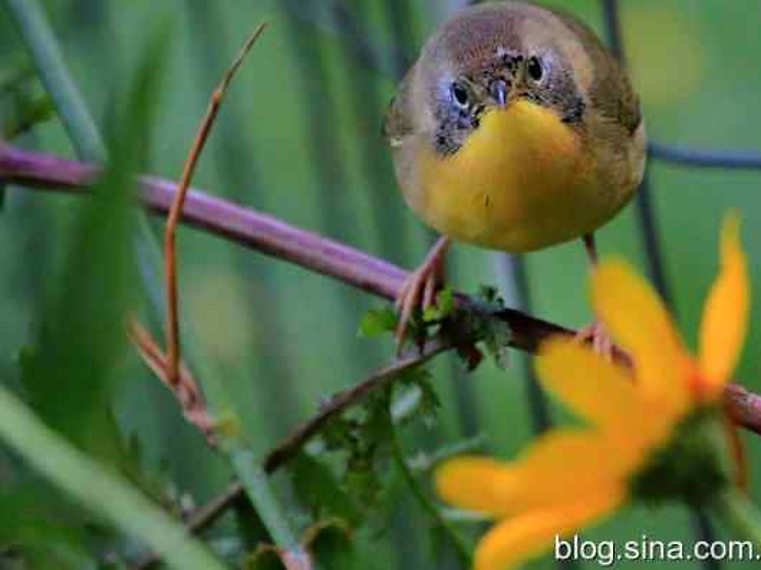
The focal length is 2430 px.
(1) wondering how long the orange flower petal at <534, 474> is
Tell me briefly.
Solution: 3.2 centimeters, roughly.
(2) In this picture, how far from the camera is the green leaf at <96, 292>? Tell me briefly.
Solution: Somewhere near 39.9 centimeters.
